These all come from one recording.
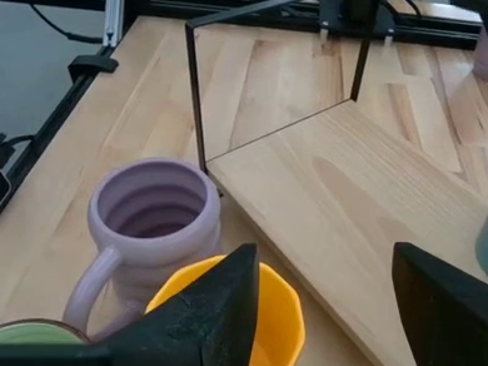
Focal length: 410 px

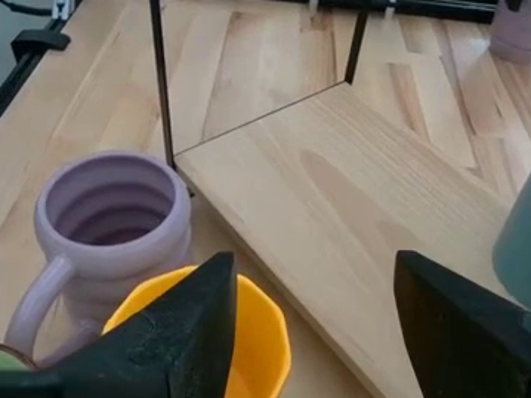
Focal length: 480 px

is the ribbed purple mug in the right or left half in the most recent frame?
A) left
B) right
A)
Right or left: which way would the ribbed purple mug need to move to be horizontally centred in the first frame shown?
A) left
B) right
B)
